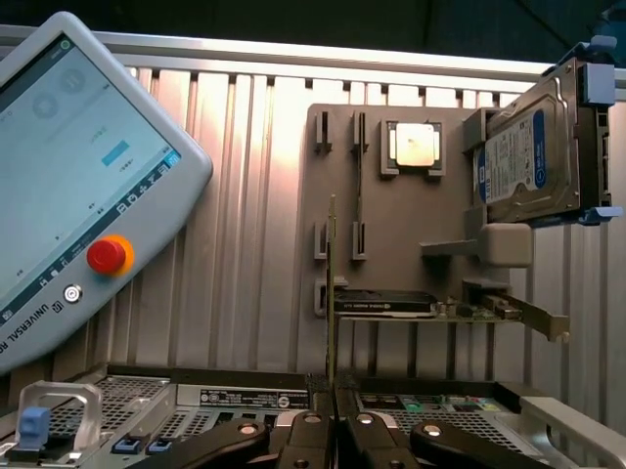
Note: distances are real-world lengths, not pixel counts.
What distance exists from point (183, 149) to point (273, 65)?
0.445ft

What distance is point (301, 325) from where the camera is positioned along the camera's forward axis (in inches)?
15.00

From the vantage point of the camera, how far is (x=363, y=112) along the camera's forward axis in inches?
14.48

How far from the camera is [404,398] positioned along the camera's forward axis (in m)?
0.35

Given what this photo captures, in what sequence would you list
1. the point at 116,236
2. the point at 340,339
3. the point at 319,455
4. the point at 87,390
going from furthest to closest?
the point at 340,339
the point at 116,236
the point at 87,390
the point at 319,455

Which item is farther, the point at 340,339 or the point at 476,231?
the point at 340,339

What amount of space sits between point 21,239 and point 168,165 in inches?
6.05

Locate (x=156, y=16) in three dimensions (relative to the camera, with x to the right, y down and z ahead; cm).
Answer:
(-52.9, -75.6, 129.0)

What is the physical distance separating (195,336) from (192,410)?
0.222ft

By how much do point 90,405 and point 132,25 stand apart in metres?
1.41

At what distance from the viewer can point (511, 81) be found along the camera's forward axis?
409mm

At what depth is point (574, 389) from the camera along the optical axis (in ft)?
1.28

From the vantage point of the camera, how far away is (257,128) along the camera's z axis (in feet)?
1.30

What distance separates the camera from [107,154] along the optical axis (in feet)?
1.16

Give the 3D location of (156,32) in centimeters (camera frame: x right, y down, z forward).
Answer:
(-52.5, -69.5, 128.3)

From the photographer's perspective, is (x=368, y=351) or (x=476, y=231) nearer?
(x=476, y=231)

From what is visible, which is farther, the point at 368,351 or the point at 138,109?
the point at 368,351

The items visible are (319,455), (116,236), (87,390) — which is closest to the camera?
(319,455)

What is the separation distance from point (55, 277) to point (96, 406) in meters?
0.16

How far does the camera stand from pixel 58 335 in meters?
0.34

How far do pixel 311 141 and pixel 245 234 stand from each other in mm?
116

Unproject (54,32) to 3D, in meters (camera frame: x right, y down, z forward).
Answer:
(-0.239, -0.192, 0.354)

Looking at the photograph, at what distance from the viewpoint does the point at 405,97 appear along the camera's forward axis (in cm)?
40.3
